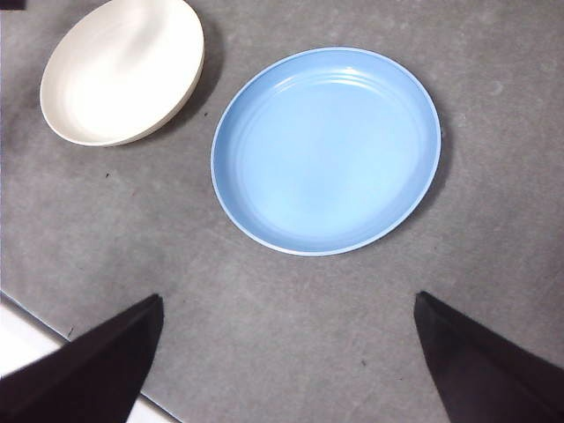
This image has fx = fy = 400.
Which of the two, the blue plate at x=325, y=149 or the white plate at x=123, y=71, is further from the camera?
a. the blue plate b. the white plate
b

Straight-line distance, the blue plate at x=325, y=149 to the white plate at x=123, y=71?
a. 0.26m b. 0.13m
a

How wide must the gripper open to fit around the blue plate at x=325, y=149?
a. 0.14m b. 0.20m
b

